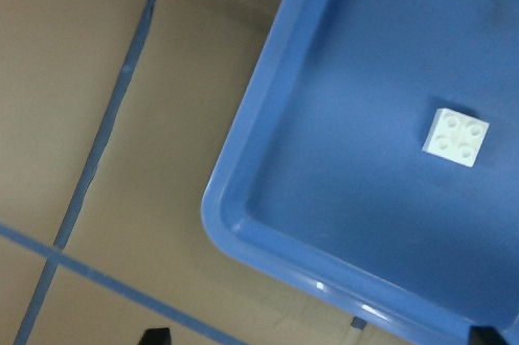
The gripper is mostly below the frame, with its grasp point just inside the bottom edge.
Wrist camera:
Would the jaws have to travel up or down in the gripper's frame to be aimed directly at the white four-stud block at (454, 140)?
up

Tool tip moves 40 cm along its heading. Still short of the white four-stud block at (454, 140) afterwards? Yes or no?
no

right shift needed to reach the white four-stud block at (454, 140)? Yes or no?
yes

